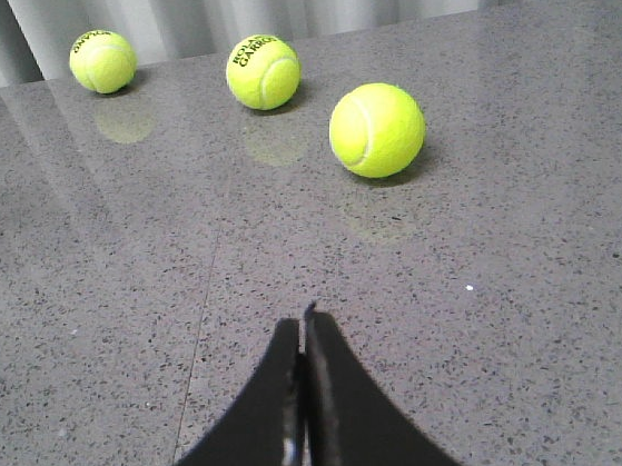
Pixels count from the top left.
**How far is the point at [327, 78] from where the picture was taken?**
548 mm

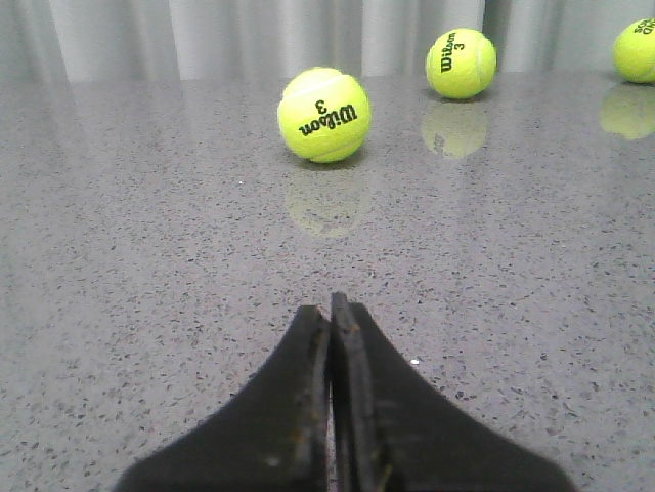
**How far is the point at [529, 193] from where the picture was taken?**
323 mm

